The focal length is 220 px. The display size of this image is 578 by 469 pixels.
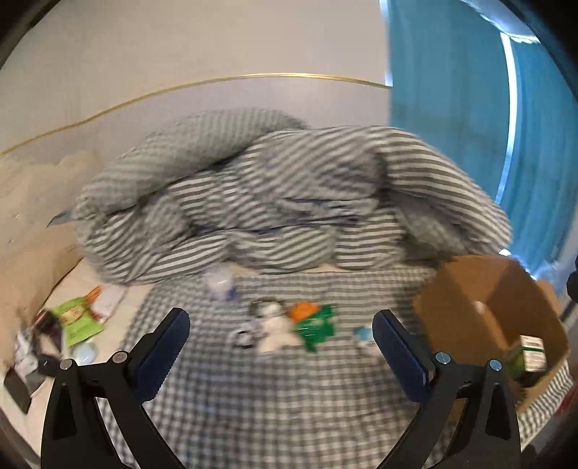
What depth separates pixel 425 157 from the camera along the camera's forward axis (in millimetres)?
338

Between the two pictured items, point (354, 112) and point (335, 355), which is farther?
point (354, 112)

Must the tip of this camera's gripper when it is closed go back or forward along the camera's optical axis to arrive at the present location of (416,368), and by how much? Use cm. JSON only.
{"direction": "back", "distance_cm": 6.9}

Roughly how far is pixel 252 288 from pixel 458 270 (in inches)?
17.20

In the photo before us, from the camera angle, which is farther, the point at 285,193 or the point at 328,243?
the point at 328,243

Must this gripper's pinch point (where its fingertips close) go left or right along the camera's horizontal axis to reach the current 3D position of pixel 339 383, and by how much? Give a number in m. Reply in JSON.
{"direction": "right", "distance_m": 0.093}

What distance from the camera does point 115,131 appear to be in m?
1.03

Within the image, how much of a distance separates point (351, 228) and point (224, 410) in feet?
1.52

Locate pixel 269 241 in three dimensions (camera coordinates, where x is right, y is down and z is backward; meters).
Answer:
(-0.027, -0.013, -0.531)

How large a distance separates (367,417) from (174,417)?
0.30 metres

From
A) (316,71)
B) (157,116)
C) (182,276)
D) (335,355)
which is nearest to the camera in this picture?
(335,355)

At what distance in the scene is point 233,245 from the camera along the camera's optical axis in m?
0.52

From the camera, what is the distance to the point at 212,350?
0.36 meters

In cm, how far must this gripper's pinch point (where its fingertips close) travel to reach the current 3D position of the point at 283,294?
34.9

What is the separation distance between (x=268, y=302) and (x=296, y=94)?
1133mm

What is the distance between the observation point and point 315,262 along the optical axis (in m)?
0.52

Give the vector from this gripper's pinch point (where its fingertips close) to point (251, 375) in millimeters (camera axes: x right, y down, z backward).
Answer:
(-47, 173, -187)

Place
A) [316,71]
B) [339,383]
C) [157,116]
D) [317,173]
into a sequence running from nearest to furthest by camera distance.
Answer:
1. [339,383]
2. [317,173]
3. [316,71]
4. [157,116]

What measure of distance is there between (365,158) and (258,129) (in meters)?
0.27

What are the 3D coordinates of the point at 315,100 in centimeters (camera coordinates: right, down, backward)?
(19.7, -82.6, -105.3)

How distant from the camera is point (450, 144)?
47.50 inches

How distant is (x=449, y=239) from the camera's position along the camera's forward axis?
0.38 metres

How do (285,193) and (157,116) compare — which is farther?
(157,116)

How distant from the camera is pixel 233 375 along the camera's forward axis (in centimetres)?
31.5

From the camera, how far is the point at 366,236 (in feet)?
1.66

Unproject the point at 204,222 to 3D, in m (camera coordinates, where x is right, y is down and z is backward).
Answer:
(-0.187, -0.060, -0.527)

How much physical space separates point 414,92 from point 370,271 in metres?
1.37
